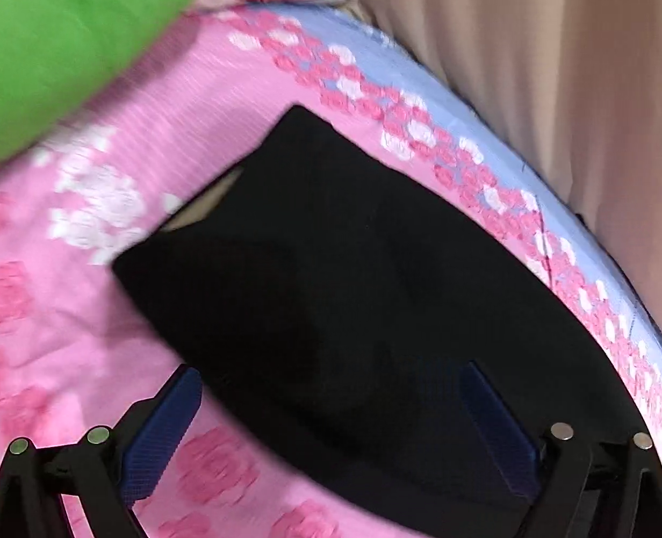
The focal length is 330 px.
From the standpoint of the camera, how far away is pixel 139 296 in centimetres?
14.8

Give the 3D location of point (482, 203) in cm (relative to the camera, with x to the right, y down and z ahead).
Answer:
(15.8, -6.8, 31.5)

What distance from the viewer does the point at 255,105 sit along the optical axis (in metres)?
0.244

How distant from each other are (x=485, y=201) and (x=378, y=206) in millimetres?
161

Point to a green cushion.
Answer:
(24, 27)

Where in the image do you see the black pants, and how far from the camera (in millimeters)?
(357, 295), 194 millimeters

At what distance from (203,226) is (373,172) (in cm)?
13.3

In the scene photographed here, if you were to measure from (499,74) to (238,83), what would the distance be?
327 mm

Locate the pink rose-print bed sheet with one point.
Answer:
(35,349)

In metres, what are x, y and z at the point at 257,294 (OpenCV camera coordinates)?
(-0.039, 0.013, 0.172)

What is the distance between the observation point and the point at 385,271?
21.0 centimetres

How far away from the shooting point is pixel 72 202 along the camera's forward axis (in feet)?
0.483

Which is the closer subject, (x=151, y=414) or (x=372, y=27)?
(x=151, y=414)

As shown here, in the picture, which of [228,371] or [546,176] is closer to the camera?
[228,371]

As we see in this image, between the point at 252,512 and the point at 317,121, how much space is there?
271 millimetres

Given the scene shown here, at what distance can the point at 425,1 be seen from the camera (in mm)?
317

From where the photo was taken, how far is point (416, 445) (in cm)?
16.8

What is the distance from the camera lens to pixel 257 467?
137 mm

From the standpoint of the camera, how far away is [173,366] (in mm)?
141
